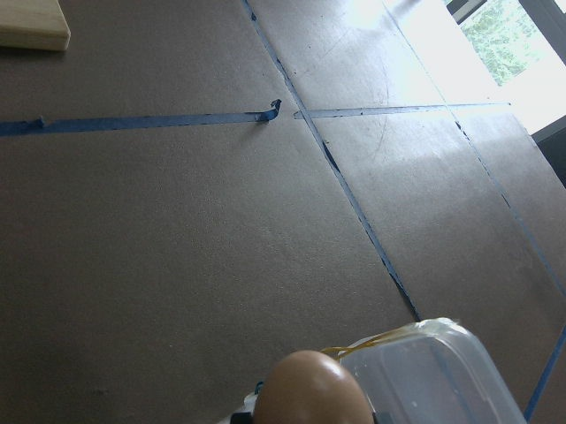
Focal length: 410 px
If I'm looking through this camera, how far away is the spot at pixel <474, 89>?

899 millimeters.

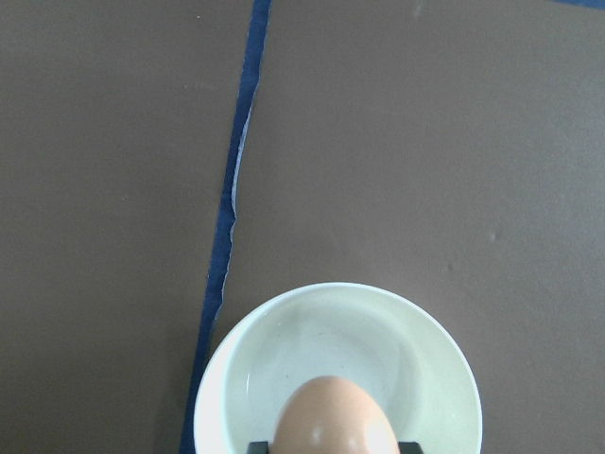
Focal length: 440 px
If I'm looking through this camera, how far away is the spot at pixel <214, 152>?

233 millimeters.

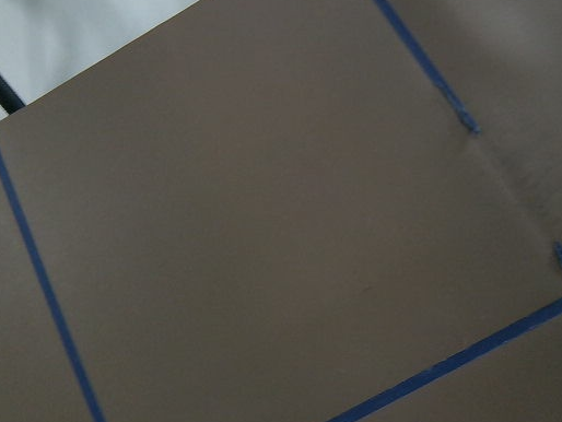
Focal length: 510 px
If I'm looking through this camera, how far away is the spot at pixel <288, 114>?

446 millimeters.

